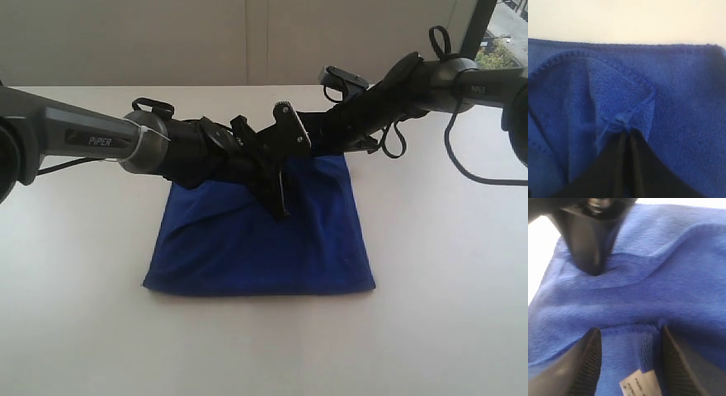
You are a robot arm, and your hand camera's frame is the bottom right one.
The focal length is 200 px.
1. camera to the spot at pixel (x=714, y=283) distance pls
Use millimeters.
The camera is 133 mm from the spot at pixel (x=714, y=283).
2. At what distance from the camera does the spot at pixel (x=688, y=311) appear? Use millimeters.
The depth is 128 mm.
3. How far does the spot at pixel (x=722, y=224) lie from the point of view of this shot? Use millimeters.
I'd say 145 mm.
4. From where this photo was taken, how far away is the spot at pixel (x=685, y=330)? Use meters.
Maybe 0.124 m.
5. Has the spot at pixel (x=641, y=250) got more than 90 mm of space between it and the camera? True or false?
True
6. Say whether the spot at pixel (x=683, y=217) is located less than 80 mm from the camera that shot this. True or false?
False
